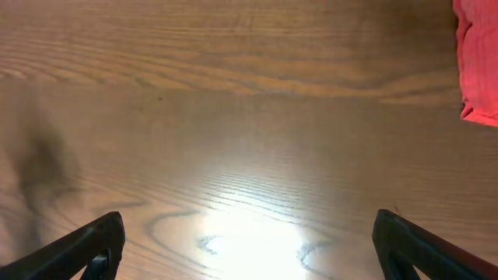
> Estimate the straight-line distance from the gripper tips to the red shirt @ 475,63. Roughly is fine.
33 centimetres
